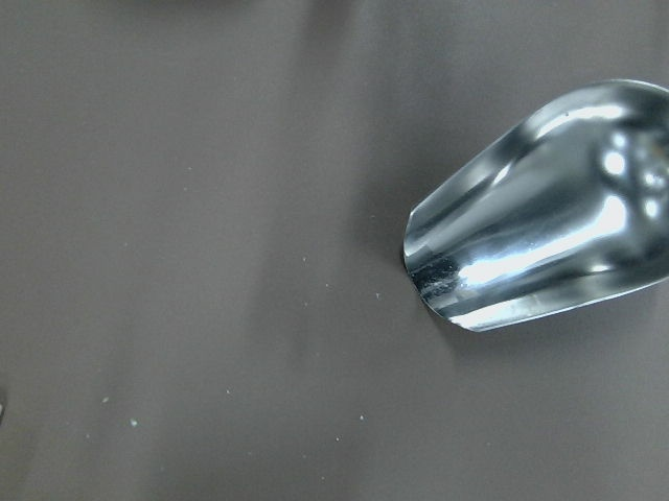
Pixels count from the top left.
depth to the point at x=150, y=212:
10.6 inches
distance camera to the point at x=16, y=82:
11.2 inches
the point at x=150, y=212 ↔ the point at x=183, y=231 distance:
0.9 inches
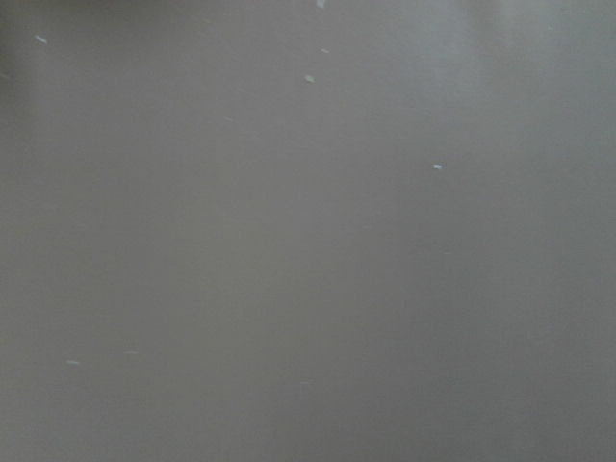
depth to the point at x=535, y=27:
14.4 inches
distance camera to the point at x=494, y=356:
13.2 inches
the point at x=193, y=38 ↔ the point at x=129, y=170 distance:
4.2 inches
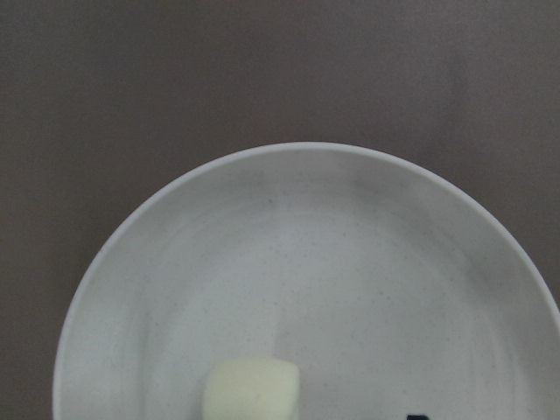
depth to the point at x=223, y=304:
7.1 inches
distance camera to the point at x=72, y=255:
7.5 inches
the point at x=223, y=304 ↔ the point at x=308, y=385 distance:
2.0 inches
